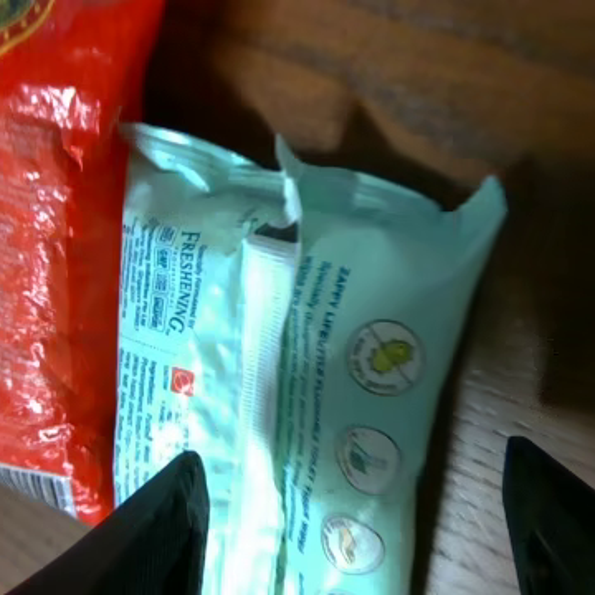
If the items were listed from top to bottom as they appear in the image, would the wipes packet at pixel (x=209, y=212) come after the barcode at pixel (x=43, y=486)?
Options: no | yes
no

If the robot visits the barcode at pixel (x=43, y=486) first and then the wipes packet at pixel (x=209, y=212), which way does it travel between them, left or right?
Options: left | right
right

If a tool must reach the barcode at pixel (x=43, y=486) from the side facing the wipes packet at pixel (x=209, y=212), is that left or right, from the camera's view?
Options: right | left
right

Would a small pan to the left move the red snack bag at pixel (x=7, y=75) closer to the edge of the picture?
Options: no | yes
no

